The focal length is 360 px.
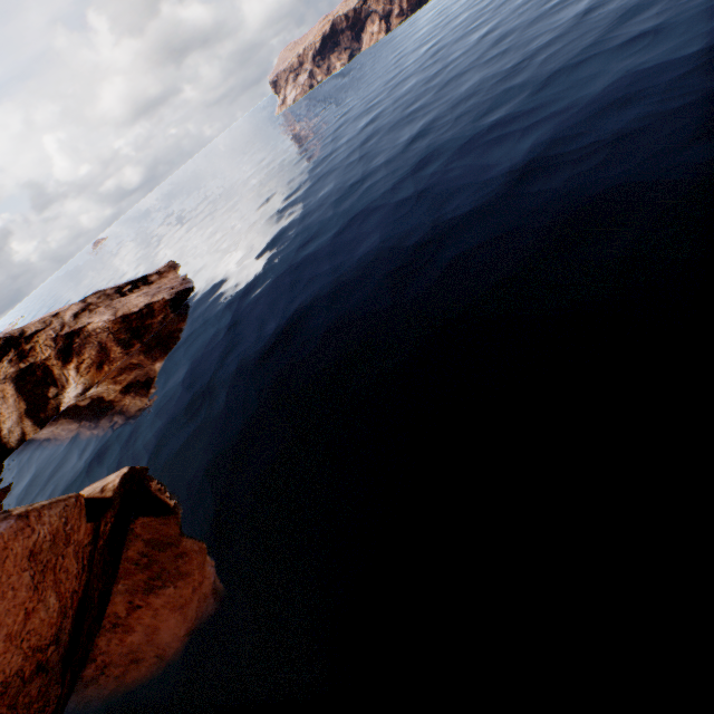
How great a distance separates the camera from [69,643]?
51.5 feet

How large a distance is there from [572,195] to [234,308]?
28377 mm

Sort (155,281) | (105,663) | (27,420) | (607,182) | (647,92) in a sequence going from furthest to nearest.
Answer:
(155,281), (27,420), (647,92), (607,182), (105,663)

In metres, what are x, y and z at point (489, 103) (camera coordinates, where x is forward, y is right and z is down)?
(33.84, 12.53, -24.06)

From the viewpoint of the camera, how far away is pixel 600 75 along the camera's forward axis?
2591 cm

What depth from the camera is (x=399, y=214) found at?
28.7 m

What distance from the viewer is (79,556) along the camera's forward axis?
660 inches

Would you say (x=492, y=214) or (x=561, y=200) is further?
(x=492, y=214)

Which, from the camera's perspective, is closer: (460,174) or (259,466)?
(259,466)

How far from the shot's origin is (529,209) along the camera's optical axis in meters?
20.3

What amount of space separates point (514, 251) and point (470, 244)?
123 inches

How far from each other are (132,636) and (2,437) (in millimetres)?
41749

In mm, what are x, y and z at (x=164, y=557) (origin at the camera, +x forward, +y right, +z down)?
(17969, -9686, 10079)

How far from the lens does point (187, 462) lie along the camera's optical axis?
72.7 feet

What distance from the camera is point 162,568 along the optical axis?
17.6 m

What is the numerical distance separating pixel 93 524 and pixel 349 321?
1717cm

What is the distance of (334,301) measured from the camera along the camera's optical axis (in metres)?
25.4

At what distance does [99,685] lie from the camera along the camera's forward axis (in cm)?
1508

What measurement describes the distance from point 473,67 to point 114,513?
57534 millimetres

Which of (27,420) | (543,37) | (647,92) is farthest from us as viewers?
(27,420)

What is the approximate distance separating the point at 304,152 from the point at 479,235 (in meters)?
58.0

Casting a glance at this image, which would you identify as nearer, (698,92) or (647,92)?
(698,92)

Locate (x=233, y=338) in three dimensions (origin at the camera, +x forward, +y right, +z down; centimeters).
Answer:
(3036, -1048, -157)
